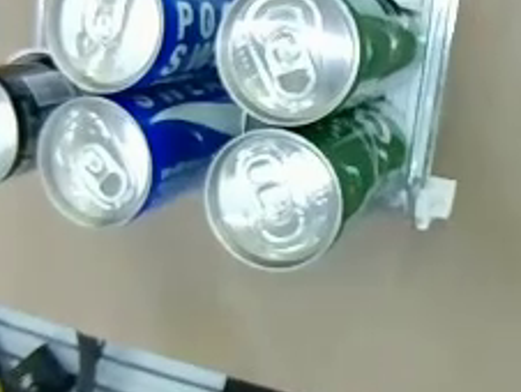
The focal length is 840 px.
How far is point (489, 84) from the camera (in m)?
0.411
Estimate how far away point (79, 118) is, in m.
0.306
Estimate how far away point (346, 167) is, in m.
0.307
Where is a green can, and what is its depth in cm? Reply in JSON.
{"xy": [282, 190], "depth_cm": 29.2}
